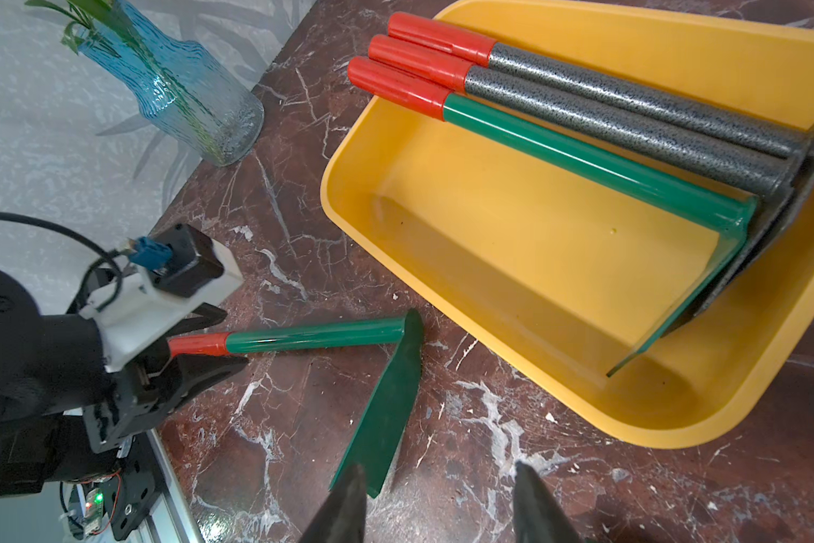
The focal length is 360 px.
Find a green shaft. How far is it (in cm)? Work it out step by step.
Position in the image: (707, 208)
Opposite edges: (443, 112), (749, 219)
Size in pixels = √((749 - 443)² + (219 - 112)²) = 324 px
Real size ≈ 22.8 cm
Distance = focal length × real size / size in pixels = 360 × 22.8 / 324 = 25.3 cm
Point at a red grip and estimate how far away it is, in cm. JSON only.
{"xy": [435, 34], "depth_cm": 32.5}
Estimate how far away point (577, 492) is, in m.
0.243
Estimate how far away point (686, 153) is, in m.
0.239
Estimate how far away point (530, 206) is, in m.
0.323
